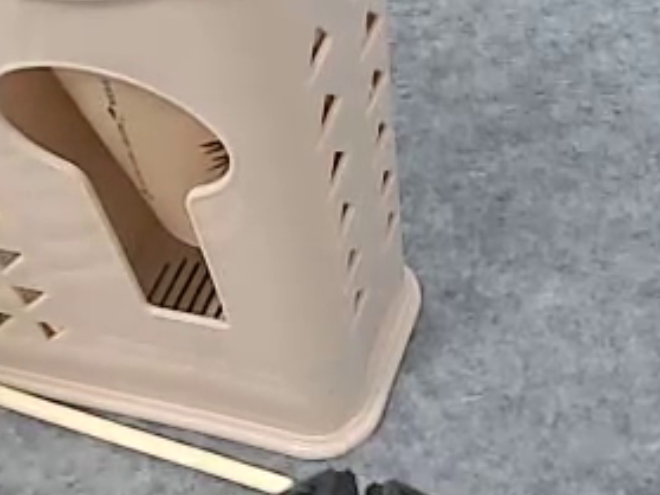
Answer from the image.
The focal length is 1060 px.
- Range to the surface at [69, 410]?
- About 31.0 centimeters from the camera.
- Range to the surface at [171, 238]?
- About 26.8 centimeters from the camera.
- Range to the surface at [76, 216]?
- About 23.9 centimeters from the camera.
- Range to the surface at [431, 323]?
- About 31.7 centimeters from the camera.
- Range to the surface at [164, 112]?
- About 20.9 centimeters from the camera.
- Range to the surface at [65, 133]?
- About 22.9 centimeters from the camera.
